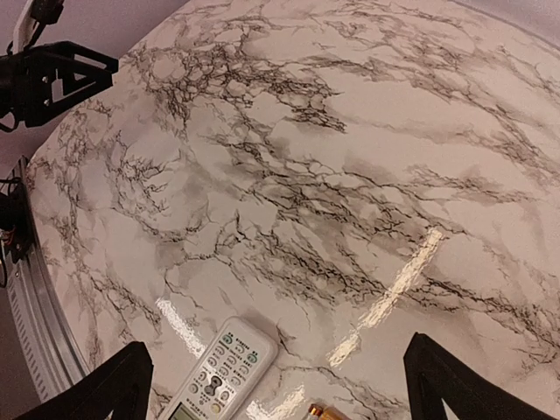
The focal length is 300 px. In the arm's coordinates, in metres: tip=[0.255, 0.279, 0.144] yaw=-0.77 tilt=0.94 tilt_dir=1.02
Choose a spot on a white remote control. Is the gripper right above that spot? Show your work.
White remote control: pixel (241, 352)
Spot straight below the gripper: (327, 348)
Gap right in the image ~ -0.062 m
Gap up in the image ~ -0.002 m
Image right, in the arm's axes = (cos(yaw), sin(yaw)) = (cos(-0.77), sin(-0.77)) = (0.718, -0.696)
Image up, in the arm's axes = (-sin(yaw), cos(yaw)) = (0.696, 0.718)
Move = gap right * image right + gap up * image up = -0.062 * (0.718, -0.696) + (-0.002) * (0.696, 0.718) = (-0.046, 0.042) m
Goal = tip + move = (0.255, 0.279) + (-0.046, 0.042) = (0.209, 0.321) m
Distance to move = sqrt((-0.046)**2 + 0.042**2) = 0.062 m
Lined up (within 0.02 m)? 0.062 >= 0.02, so no
